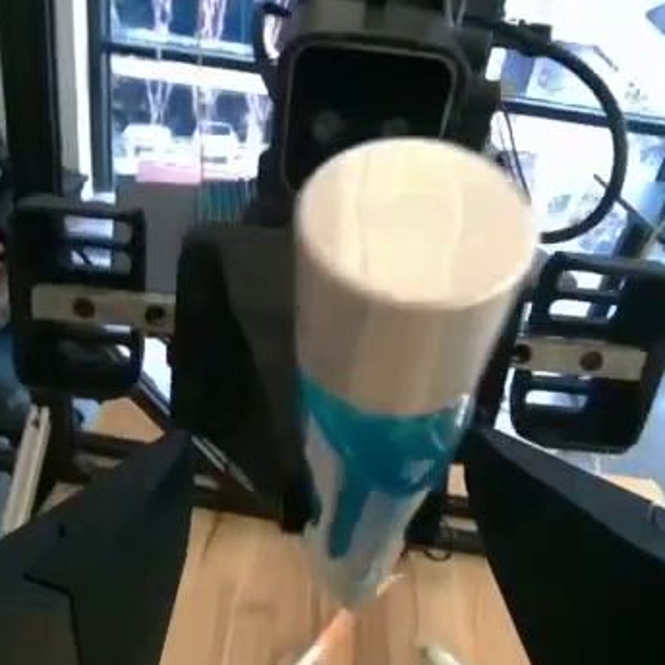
(1) how much to nudge the hand left or right for the white cap
Use cm. Positive means right.
Solution: +0.2
(2) Let me know the depth of the white cap. Use cm.
Solution: 5.8
